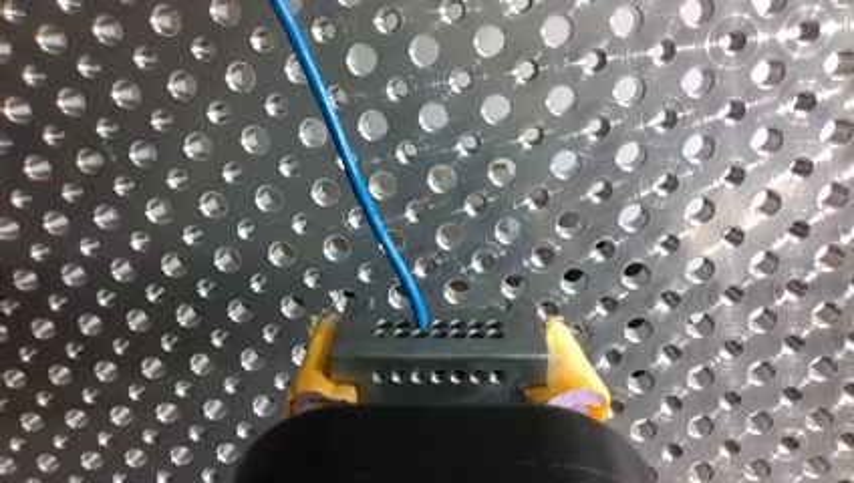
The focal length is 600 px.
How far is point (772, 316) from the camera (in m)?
0.204
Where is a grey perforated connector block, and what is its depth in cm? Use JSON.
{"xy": [470, 361], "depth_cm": 11.0}
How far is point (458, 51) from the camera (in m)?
0.187
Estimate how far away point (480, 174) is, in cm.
19.8
